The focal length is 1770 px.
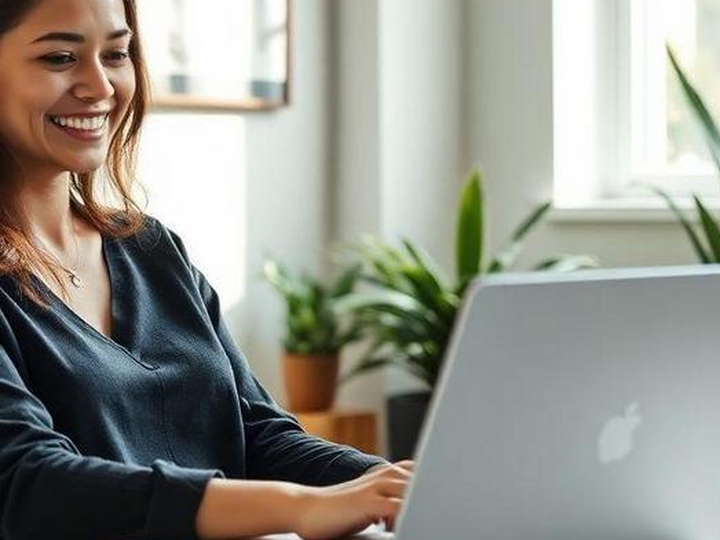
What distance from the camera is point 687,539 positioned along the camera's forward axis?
4.34ft

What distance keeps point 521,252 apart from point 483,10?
0.65 m

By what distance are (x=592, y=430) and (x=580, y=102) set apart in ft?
11.3

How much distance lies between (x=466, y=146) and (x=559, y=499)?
11.8 feet

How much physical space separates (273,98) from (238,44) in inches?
6.8

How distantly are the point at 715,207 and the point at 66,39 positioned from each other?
2.67 meters

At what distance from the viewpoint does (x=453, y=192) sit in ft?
15.5

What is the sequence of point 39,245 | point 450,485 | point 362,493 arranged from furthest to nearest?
point 39,245 > point 362,493 > point 450,485

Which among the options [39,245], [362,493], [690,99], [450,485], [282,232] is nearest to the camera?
[450,485]

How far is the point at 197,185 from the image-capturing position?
4.31 m

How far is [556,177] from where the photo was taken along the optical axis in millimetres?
4502

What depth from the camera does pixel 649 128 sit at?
4598 millimetres

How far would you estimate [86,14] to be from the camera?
186 centimetres

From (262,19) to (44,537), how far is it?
3.08 metres

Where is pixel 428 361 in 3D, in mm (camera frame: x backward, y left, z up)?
(-4115, -160, -213)

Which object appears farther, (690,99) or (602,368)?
(690,99)

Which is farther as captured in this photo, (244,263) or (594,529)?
(244,263)

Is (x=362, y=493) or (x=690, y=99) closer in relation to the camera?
(x=362, y=493)

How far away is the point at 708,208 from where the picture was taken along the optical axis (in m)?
4.27

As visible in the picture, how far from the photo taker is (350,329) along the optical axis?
4348 millimetres

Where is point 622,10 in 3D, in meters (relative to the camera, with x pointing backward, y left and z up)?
(-4.59, -0.68, 0.67)

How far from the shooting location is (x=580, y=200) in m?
4.57

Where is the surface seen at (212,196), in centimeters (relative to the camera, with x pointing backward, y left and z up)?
(-435, 36, 18)
